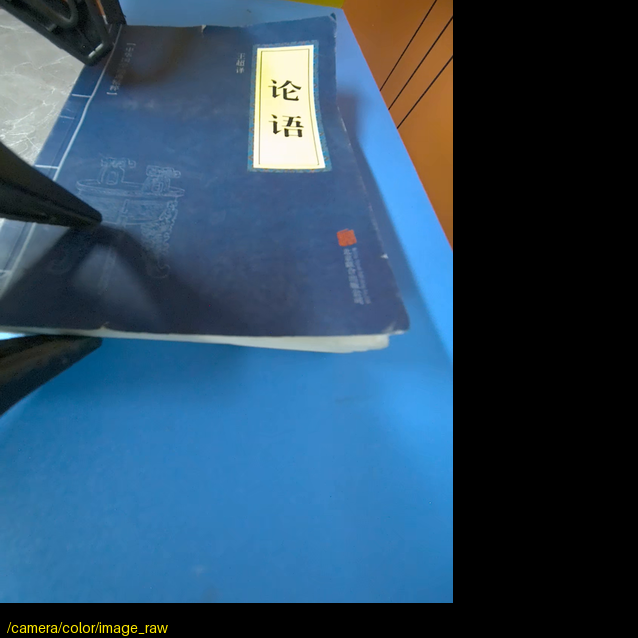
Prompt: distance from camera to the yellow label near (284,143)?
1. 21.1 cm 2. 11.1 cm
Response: 2

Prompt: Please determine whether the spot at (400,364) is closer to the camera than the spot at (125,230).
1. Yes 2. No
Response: 2

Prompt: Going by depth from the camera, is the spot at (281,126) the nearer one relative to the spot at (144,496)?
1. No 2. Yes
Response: 1

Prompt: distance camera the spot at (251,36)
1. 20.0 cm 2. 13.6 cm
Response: 2

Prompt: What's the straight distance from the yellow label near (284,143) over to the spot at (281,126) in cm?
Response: 1.2 cm.

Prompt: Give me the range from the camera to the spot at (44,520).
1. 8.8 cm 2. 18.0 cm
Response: 1

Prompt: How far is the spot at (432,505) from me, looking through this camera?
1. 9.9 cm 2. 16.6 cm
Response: 1

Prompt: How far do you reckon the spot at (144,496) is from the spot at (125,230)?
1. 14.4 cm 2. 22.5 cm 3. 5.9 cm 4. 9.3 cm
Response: 4

